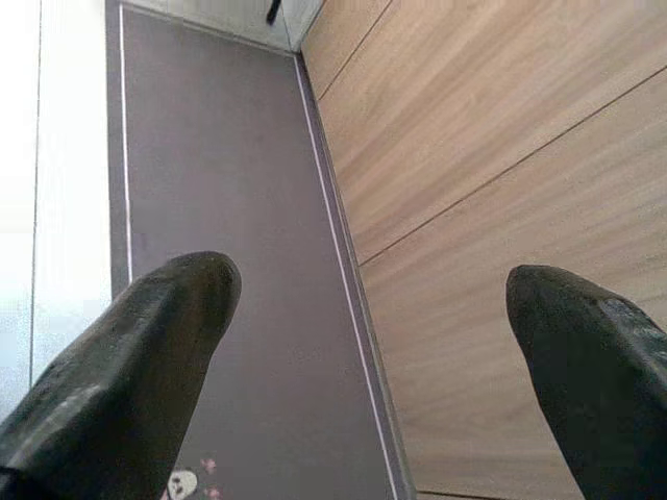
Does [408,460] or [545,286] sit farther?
[408,460]

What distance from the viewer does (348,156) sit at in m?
0.998

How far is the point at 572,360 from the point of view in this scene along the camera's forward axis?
0.241ft

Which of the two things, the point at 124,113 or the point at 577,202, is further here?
the point at 124,113

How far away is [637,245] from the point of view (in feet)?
1.586

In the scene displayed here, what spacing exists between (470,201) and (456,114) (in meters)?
0.154

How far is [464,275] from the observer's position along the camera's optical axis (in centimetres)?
71.1

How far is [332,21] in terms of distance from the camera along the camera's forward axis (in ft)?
3.437

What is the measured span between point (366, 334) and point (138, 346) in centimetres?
88.0

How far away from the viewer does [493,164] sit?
2.167ft

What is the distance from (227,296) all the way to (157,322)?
0.104ft

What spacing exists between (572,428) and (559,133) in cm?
58.6

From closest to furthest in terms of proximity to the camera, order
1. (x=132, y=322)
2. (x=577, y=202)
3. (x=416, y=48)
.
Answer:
(x=132, y=322)
(x=577, y=202)
(x=416, y=48)

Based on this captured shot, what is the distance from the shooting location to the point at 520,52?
616mm

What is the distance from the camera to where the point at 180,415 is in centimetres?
7.4

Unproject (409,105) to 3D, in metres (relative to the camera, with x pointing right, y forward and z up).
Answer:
(0.147, 0.824, 0.271)

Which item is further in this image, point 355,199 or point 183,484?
point 355,199

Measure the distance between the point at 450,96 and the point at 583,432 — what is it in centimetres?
74.0

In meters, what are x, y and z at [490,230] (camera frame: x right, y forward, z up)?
(0.246, 0.664, 0.022)

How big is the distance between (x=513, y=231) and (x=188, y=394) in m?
0.627

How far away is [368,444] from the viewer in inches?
32.28

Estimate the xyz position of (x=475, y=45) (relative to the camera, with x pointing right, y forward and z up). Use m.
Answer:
(0.231, 0.684, 0.324)

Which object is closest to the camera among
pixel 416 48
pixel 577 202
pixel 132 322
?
pixel 132 322
